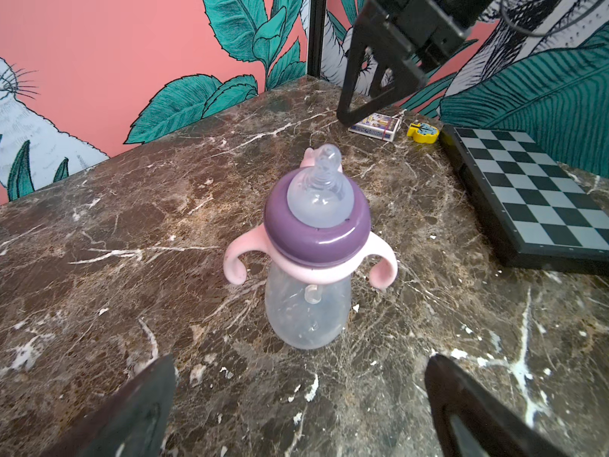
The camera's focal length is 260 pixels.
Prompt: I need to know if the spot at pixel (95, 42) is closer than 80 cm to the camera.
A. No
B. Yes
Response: B

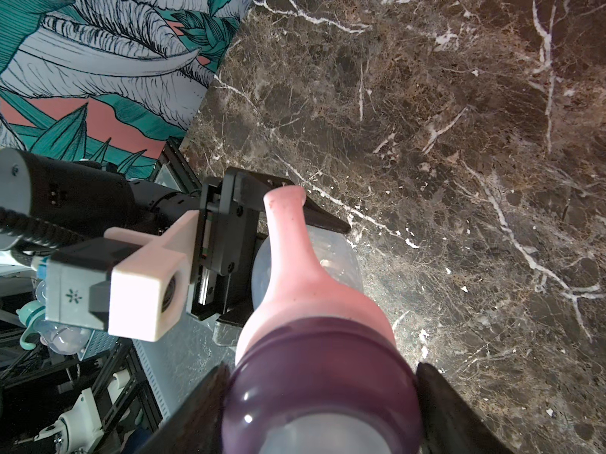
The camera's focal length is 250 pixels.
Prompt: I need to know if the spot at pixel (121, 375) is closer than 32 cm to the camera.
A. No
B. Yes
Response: A

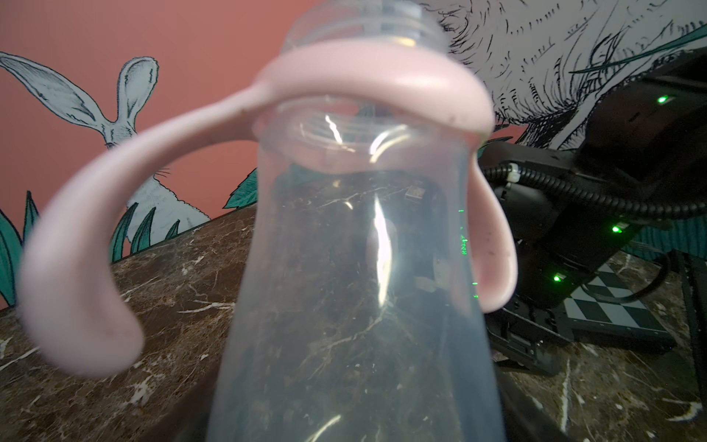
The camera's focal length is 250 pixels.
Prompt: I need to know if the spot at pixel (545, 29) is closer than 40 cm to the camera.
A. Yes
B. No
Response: B

